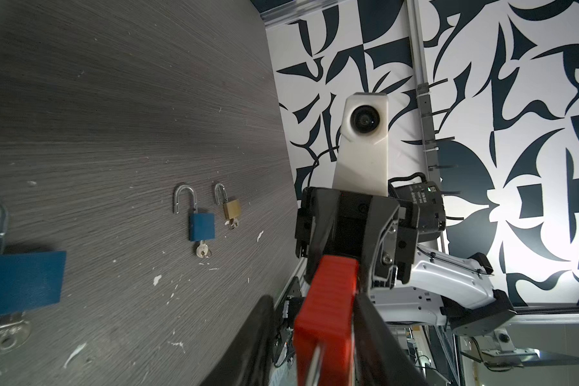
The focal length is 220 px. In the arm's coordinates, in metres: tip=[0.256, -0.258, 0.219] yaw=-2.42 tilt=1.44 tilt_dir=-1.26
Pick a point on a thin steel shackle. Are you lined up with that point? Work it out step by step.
Thin steel shackle: at (316, 363)
Where the gripper would land if lowered vertically: (9, 335)
Error right in the image ≈ -0.018 m, ignoring height (the point only appears right of the landing spot because of the viewpoint)
Error up in the image ≈ -0.017 m
Image right, in the arm's axes = (cos(yaw), sin(yaw)) = (cos(-2.42), sin(-2.42)) = (-0.751, -0.661)
Image up, in the arm's axes = (-sin(yaw), cos(yaw)) = (0.661, -0.751)
Move = error right × image right + error up × image up = -0.018 × (-0.751, -0.661) + (-0.017) × (0.661, -0.751) = (0.002, 0.025) m
New position = tip + move = (0.256, -0.258) + (0.002, 0.025) = (0.258, -0.233) m
Distance to move = √(0.002² + 0.025²) = 0.025 m
Lined up (within 0.02 m)? 0.025 ≥ 0.02, so no
